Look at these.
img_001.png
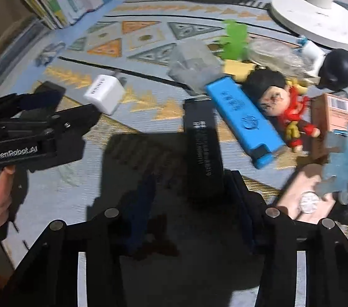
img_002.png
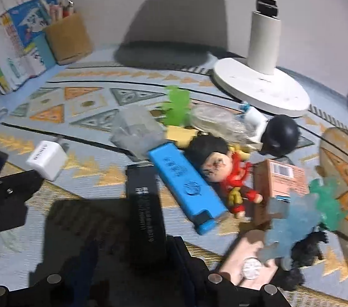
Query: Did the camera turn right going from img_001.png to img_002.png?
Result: yes
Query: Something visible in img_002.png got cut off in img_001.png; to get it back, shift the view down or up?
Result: up
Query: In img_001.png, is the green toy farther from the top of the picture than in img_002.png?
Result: no
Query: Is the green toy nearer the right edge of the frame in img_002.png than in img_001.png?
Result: no
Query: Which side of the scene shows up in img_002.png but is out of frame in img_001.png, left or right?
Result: right
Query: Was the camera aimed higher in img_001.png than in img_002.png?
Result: no
